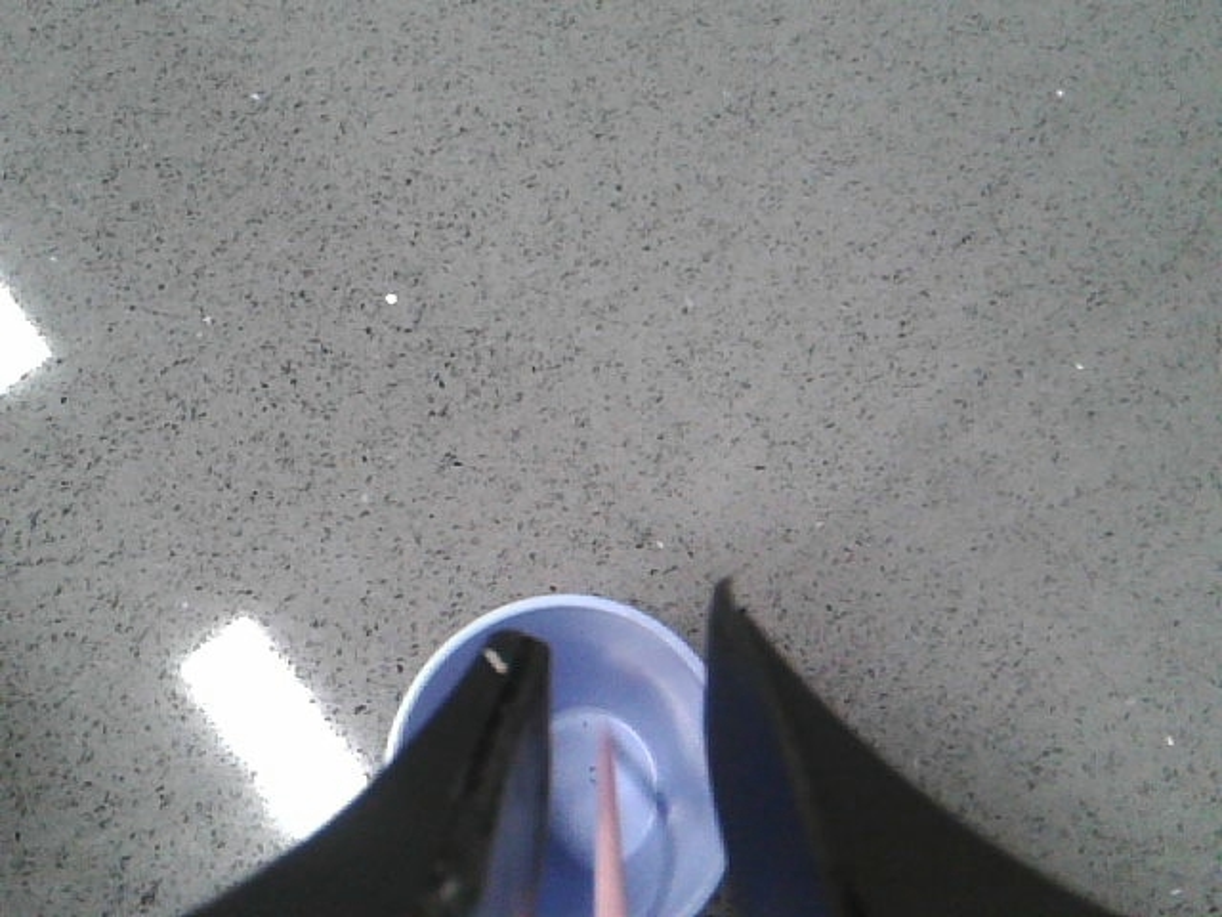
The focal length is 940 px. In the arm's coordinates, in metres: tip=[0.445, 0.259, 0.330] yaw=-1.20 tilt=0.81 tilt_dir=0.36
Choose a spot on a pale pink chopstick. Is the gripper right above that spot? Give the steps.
Pale pink chopstick: pixel (608, 860)
Where the gripper would land: (622, 803)
Offset right in the image ≈ -0.004 m
Offset up in the image ≈ -0.016 m
Image right, in the arm's axes = (cos(yaw), sin(yaw)) = (cos(-1.20), sin(-1.20)) = (0.362, -0.932)
Image up, in the arm's axes = (-sin(yaw), cos(yaw)) = (0.932, 0.362)
Move = offset right · image right + offset up · image up = -0.004 · (0.362, -0.932) + (-0.016) · (0.932, 0.362) = (-0.016, -0.002) m
New position = tip + move = (0.445, 0.259) + (-0.016, -0.002) = (0.429, 0.257) m
Length of the move = √((-0.016)² + (-0.002)²) = 0.016 m
Lined up (within 0.02 m)? 0.016 < 0.02, so yes
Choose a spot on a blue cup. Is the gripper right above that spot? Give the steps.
Blue cup: pixel (625, 677)
Where the gripper would land: (622, 803)
Offset right in the image ≈ 0.002 m
Offset up in the image ≈ 0.029 m
Image right, in the arm's axes = (cos(yaw), sin(yaw)) = (cos(-1.20), sin(-1.20)) = (0.362, -0.932)
Image up, in the arm's axes = (-sin(yaw), cos(yaw)) = (0.932, 0.362)
Move = offset right · image right + offset up · image up = 0.002 · (0.362, -0.932) + 0.029 · (0.932, 0.362) = (0.028, 0.009) m
New position = tip + move = (0.445, 0.259) + (0.028, 0.009) = (0.473, 0.268) m
Length of the move = √(0.028² + 0.009²) = 0.029 m
Lined up (within 0.02 m)? 0.029 ≥ 0.02, so no
